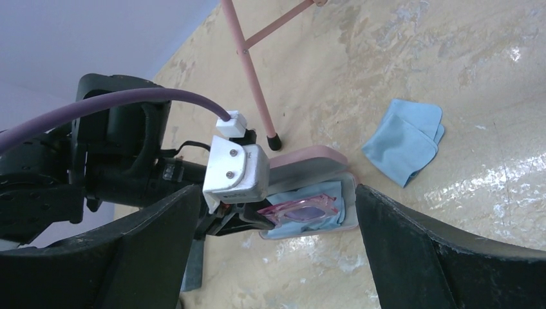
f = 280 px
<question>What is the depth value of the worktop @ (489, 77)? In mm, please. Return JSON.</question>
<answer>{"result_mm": 273}</answer>
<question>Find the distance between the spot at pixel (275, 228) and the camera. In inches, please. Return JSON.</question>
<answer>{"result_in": 15.4}</answer>
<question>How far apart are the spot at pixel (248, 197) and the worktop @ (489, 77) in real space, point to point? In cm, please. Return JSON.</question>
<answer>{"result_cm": 26.2}</answer>
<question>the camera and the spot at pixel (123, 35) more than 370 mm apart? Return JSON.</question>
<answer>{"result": true}</answer>
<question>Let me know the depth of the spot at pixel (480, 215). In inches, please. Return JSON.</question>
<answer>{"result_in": 10.1}</answer>
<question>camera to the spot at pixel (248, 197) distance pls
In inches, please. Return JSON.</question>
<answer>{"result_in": 8.8}</answer>
